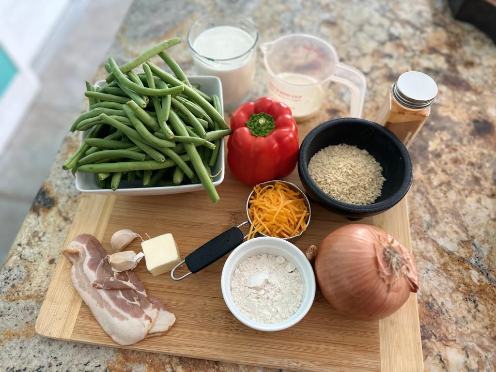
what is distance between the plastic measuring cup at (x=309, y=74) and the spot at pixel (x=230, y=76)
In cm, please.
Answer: 12.8 cm.
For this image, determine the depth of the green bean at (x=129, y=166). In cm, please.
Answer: 60.0 cm.
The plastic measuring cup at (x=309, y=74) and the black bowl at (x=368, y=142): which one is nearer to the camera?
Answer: The black bowl.
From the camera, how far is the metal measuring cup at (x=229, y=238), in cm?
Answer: 59.8 cm.
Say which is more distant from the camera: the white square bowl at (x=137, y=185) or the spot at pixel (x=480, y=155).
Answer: The spot at pixel (x=480, y=155).
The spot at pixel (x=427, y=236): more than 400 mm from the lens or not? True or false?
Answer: True.
